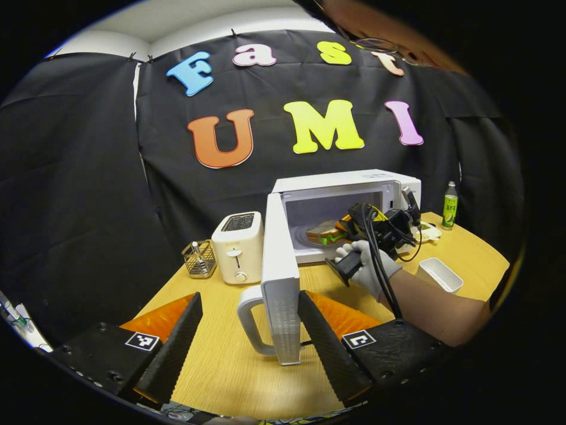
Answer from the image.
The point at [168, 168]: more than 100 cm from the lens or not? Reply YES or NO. NO.
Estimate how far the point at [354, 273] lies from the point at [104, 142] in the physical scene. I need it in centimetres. 96.9 cm.
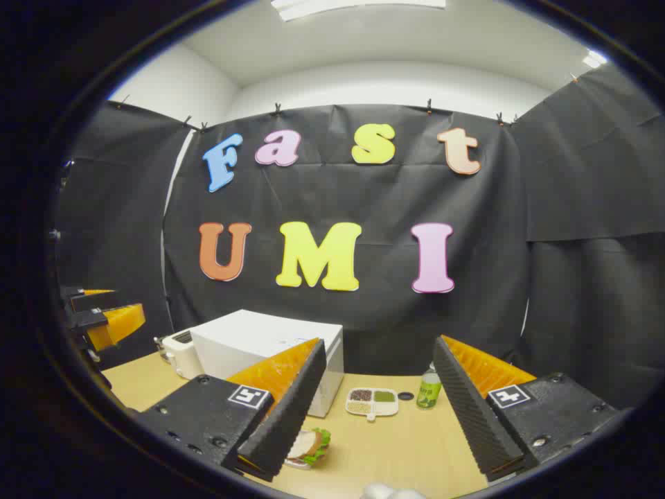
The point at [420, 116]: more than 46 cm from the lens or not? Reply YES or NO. YES.
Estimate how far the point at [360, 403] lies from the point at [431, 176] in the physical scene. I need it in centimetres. 101.2 cm.
